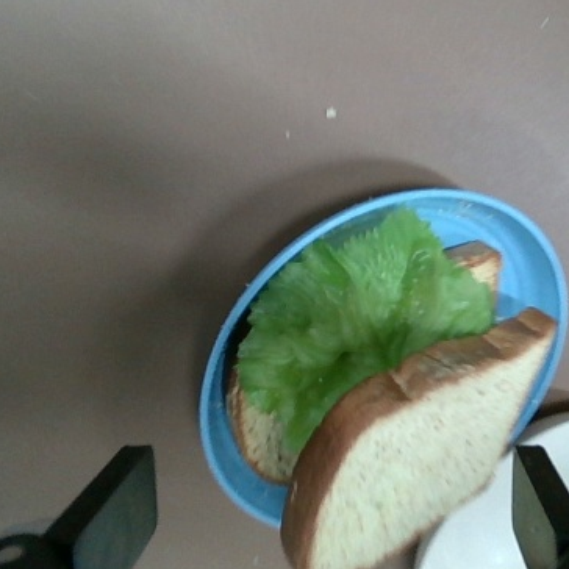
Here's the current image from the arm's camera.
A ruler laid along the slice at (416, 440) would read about 5.3 inches.
